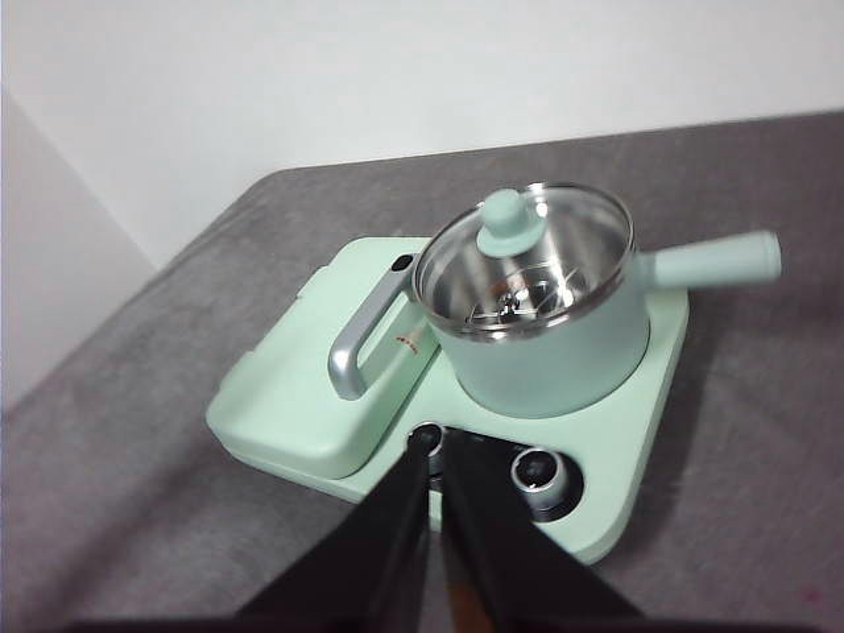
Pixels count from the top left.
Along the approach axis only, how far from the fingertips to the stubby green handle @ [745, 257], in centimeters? about 25.8 cm
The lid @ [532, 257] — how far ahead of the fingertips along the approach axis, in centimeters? about 29.1 cm
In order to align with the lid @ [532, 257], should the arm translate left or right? right
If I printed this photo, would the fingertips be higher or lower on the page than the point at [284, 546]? higher
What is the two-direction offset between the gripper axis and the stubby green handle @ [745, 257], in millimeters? 196 mm to the right and 31 mm down
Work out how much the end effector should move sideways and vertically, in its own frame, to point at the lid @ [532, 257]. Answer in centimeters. 6.8 cm to the right and 3.9 cm down
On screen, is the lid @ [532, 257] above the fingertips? yes
